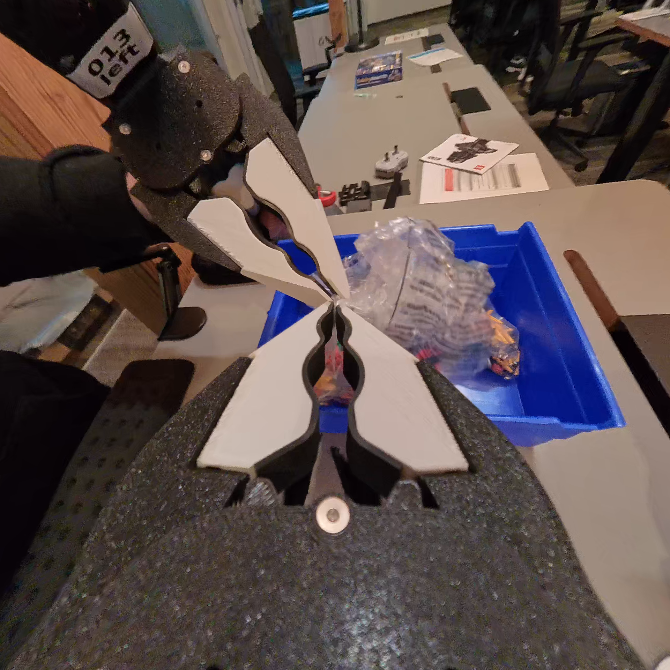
Question: the camera and the spot at pixel 613,549 less than 10 centimeters apart?
[A] No
[B] Yes
Answer: A

Question: Order the spot at pixel 542,100 and the spot at pixel 663,308 by distance to the camera: which is closest?
[A] the spot at pixel 663,308
[B] the spot at pixel 542,100
Answer: A

Question: I'd like the distance from the camera to the spot at pixel 523,265.
[A] 6.9 centimeters
[B] 14.2 centimeters
[C] 28.9 centimeters
Answer: C

Question: Relative to the spot at pixel 138,59, how far back does the spot at pixel 500,135 sit?
[A] 114.8 centimeters
[B] 69.1 centimeters
Answer: B

Question: What distance separates the spot at pixel 12,336 from the camera?
[A] 79.7 centimeters
[B] 366.4 centimeters
[C] 170.9 centimeters
[D] 37.2 centimeters
Answer: C

